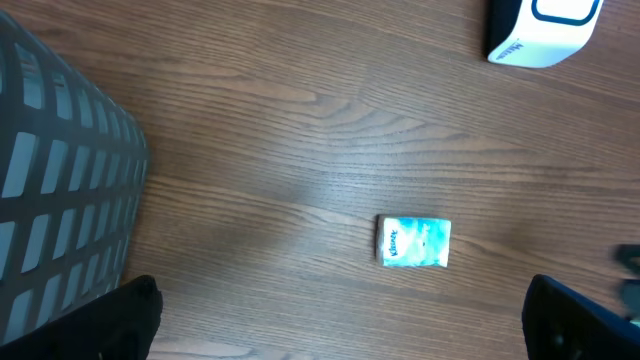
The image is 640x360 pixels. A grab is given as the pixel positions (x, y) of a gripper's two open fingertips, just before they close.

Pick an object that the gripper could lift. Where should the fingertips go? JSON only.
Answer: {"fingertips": [[406, 269], [409, 206]]}

